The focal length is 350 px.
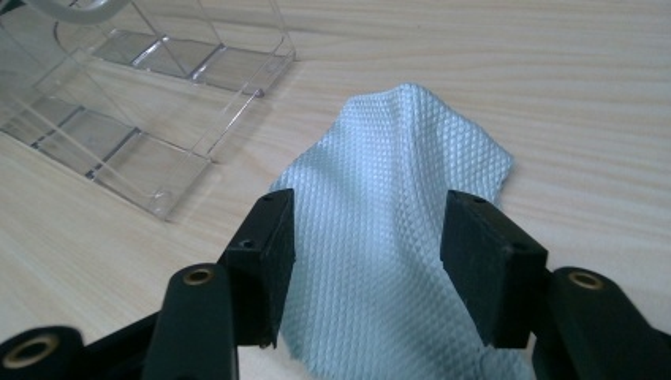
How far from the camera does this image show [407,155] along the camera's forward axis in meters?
0.148

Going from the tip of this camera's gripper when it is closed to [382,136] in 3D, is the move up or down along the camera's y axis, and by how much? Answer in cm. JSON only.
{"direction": "up", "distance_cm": 3.2}

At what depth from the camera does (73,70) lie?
33.4cm

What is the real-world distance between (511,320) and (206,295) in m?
0.060

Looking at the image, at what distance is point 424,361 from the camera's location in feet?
0.303

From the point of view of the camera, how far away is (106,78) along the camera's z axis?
30.9cm

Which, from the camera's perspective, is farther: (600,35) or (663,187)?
(600,35)

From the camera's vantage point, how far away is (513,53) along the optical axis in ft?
0.650

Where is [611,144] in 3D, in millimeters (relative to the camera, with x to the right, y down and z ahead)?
(123, -20, 152)

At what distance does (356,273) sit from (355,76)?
0.465 feet

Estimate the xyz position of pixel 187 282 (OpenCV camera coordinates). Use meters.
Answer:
(-0.028, 0.018, 0.065)

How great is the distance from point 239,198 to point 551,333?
0.160 m

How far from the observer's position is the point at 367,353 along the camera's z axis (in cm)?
10.0

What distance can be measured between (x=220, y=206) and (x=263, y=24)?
0.584ft

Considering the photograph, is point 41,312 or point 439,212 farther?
point 41,312

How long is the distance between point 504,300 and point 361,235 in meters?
0.076

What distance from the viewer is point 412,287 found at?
0.109m

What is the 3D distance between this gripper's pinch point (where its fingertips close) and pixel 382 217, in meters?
0.033

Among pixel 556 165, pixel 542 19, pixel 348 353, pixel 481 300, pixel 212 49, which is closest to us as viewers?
pixel 481 300

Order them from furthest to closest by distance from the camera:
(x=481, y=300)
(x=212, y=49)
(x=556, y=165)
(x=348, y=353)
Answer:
(x=212, y=49), (x=556, y=165), (x=348, y=353), (x=481, y=300)

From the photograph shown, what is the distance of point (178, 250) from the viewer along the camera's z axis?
0.182 meters

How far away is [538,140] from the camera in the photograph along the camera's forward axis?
0.534ft

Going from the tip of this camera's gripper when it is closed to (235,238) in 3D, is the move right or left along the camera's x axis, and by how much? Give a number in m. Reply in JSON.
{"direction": "left", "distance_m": 0.030}

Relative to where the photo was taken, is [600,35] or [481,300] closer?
[481,300]

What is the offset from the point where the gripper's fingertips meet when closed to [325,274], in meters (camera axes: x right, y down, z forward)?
(-0.012, 0.025, 0.015)

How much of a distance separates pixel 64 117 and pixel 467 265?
343 millimetres

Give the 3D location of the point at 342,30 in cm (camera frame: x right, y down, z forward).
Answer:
(0.6, -11.8, 25.5)
